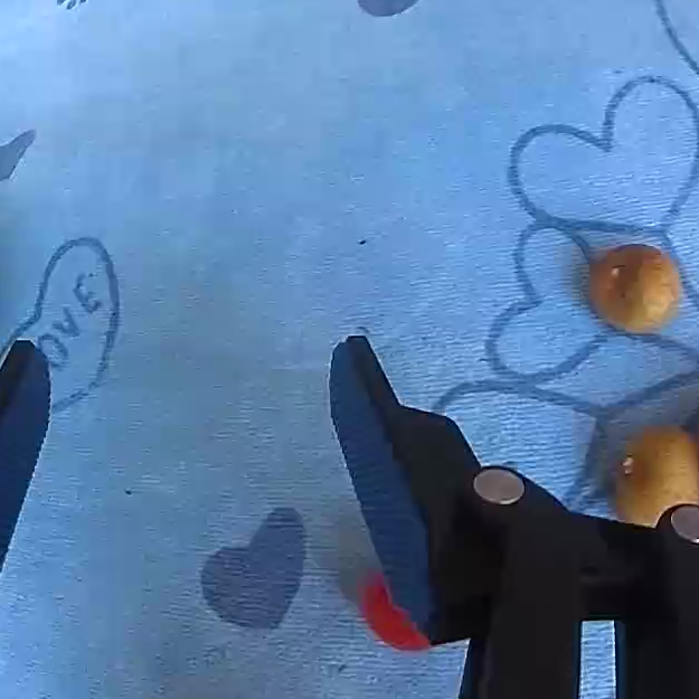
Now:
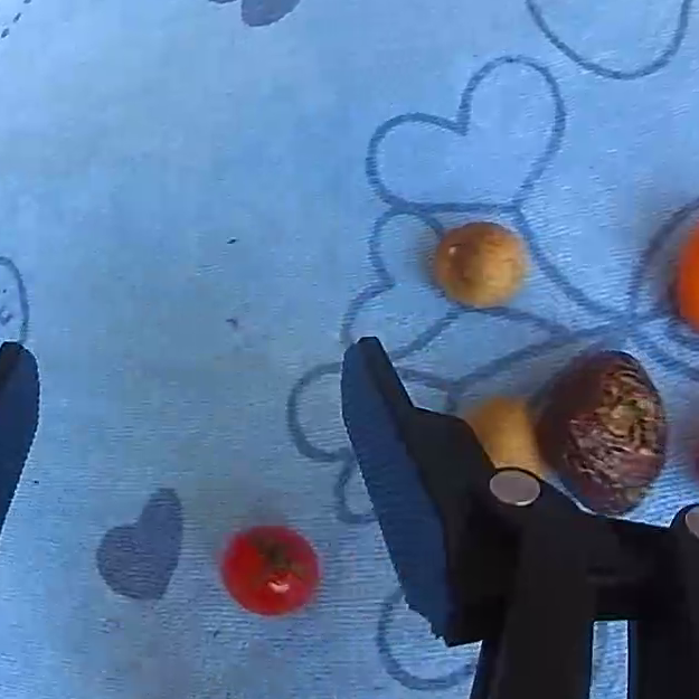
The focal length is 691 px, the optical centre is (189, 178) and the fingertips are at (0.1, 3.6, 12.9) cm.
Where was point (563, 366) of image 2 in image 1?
out of view
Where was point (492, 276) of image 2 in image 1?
[653, 301]
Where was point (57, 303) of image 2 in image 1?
[153, 294]
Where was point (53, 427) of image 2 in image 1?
[151, 433]
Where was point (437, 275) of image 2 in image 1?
[593, 296]
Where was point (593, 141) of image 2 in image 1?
out of view
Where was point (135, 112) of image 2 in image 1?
[233, 91]
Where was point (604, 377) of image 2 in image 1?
out of view
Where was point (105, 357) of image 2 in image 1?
[212, 358]
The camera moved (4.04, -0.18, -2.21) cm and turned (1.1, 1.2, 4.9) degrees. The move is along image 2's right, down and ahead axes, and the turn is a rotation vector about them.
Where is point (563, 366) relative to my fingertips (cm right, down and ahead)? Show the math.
Same point in image 1: out of view, so can't triangulate
Depth ≈ 16.8 cm
Right of the camera ≈ 10.5 cm
Down from the camera ≈ 5.3 cm
Offset = (right, down, depth) − fingertips = (10.5, 5.3, 16.8) − (0.1, 3.6, 12.9) = (10.4, 1.7, 3.9) cm
Between the fingers? no
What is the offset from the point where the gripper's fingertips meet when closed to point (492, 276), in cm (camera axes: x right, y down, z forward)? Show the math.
Same point in image 1: (653, 301)
Lens distortion: too large to triangulate
Depth ≈ 18.0 cm
Right of the camera ≈ 8.6 cm
Down from the camera ≈ 2.8 cm
Offset = (right, down, depth) − fingertips = (8.6, 2.8, 18.0) − (0.1, 3.6, 12.9) = (8.5, -0.8, 5.1) cm
Between the fingers? no
